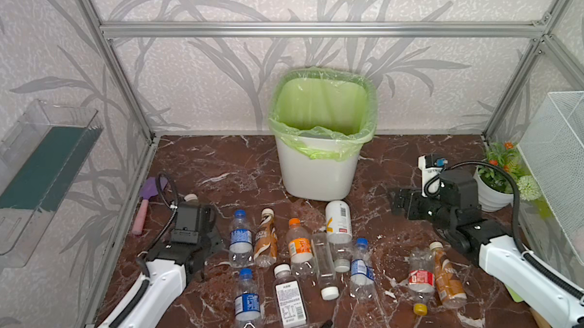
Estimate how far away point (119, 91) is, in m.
1.10
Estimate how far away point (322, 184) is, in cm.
101.6
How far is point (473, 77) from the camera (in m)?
1.13
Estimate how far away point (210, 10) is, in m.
0.95
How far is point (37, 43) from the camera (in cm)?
77.4
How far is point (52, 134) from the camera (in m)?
0.80
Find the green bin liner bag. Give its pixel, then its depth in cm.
(327, 114), 106.3 cm
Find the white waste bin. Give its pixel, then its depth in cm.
(305, 175), 97.5 cm
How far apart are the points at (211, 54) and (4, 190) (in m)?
0.61
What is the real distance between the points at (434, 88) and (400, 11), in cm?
30.6
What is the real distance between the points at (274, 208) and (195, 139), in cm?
41.8
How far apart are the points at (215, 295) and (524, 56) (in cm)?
108.8
